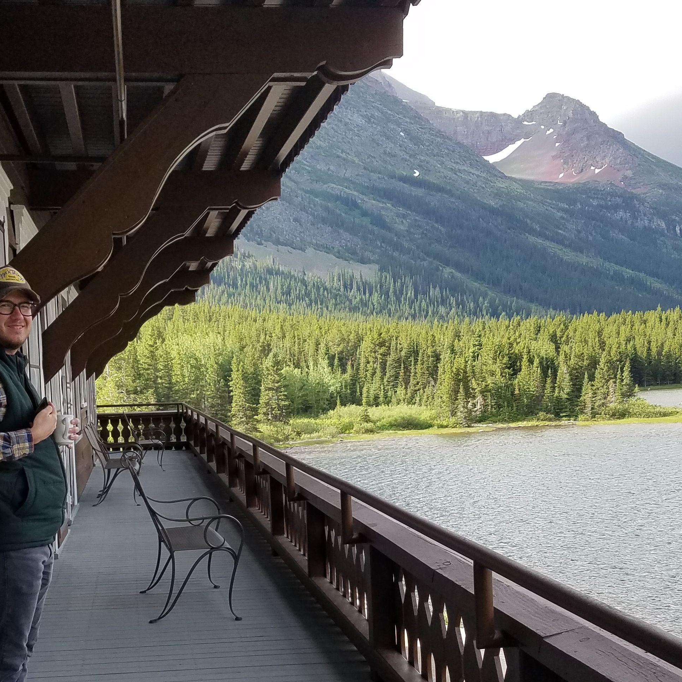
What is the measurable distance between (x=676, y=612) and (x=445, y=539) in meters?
9.21

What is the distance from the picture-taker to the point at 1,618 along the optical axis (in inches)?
106

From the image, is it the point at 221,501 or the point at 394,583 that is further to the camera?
the point at 221,501

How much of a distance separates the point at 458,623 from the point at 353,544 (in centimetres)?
139

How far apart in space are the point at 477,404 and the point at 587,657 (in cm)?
3286

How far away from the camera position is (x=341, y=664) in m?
4.42

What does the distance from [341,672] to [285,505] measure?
3.07m

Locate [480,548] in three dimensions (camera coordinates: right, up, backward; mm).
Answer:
(382, -569, -2741)

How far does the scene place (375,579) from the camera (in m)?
4.26

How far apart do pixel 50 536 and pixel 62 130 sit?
432cm

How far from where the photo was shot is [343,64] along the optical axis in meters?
3.97

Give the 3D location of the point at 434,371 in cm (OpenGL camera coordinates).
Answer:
(398, -137, -4365)

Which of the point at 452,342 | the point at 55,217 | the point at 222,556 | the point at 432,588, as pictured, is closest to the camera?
the point at 432,588

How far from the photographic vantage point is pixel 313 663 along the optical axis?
4432mm

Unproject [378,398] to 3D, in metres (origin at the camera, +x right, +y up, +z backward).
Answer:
(1.63, -2.57, -44.34)

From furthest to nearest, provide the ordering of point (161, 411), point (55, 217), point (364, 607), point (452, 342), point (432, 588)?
point (452, 342), point (161, 411), point (364, 607), point (55, 217), point (432, 588)

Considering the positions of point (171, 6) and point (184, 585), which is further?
point (184, 585)

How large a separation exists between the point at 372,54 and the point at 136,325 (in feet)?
37.3

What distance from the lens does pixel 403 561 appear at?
374 cm

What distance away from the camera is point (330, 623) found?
204 inches

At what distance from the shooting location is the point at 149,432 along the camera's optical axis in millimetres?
21322

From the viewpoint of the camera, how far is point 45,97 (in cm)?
582
